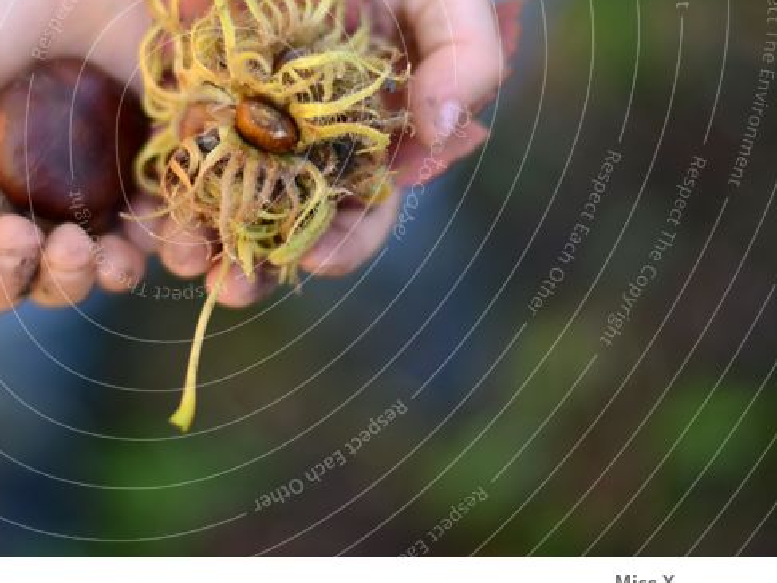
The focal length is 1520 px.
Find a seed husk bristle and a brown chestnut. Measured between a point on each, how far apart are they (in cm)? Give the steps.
Seed husk bristle: at (264, 117), depth ≈ 25.4 cm
Brown chestnut: at (64, 142), depth ≈ 26.9 cm
Difference across the image ≈ 3.5 cm
Depth difference = 26.9 − 25.4 = 1.5 cm
Total distance = √(difference across the image² + depth difference²) = √(3.5² + 1.5²) = 3.8 cm
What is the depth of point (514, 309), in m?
0.292
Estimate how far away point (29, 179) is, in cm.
26.8
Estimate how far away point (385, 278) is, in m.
0.288
